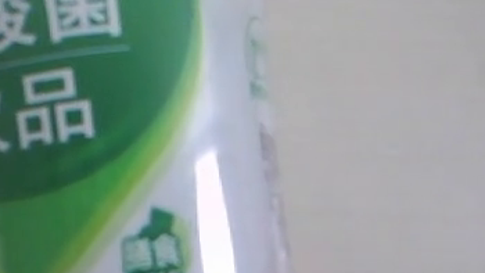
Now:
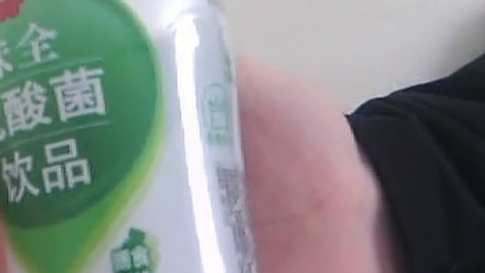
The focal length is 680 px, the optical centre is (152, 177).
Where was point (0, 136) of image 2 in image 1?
moved
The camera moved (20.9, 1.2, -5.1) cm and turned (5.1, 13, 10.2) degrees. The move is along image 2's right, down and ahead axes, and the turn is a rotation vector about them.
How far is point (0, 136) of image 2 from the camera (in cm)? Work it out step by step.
Same point in image 1: it moved, so can't triangulate
Depth by eye ≈ 12.9 cm
